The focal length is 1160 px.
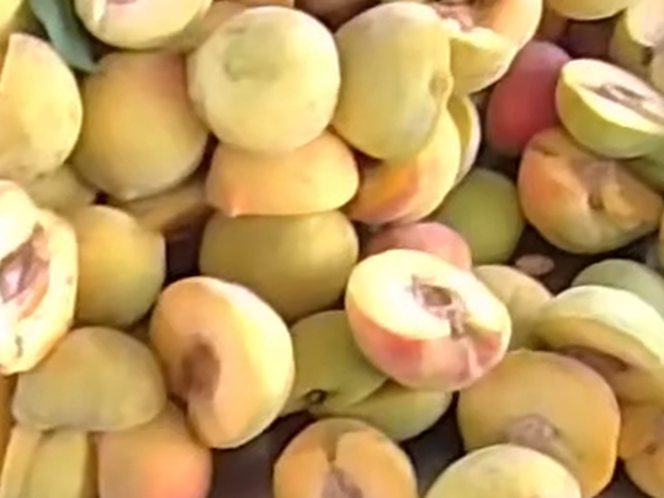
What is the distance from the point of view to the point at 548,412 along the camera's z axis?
0.463 m

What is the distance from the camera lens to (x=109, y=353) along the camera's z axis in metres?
0.441

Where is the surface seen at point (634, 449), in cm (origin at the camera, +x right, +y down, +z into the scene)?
(12.5, 8.3, 47.6)

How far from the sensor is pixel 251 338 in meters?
0.429

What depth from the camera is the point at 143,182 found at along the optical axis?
0.478 metres

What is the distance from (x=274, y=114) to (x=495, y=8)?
0.157 metres

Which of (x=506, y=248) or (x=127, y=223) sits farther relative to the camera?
(x=506, y=248)

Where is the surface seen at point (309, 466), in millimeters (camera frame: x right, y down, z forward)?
(-8, 84, 457)

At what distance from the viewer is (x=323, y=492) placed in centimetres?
45.5

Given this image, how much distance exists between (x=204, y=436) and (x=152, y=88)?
139 millimetres

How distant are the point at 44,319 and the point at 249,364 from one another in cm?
7.8

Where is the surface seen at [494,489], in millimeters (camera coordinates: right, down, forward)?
(58, 86, 418)

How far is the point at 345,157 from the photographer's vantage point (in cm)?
48.8

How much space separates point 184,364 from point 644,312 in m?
0.185

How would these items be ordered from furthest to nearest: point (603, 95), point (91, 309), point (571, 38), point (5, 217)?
point (571, 38) > point (603, 95) > point (91, 309) > point (5, 217)

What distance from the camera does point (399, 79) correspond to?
1.519ft

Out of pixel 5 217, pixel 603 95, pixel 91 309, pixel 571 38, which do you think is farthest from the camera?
pixel 571 38

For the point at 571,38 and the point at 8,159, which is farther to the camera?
the point at 571,38

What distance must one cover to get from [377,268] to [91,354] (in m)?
0.117

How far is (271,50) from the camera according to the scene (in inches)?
17.26

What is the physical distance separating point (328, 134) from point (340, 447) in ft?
0.413

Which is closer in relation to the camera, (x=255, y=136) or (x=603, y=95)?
(x=255, y=136)

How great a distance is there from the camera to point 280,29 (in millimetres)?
442
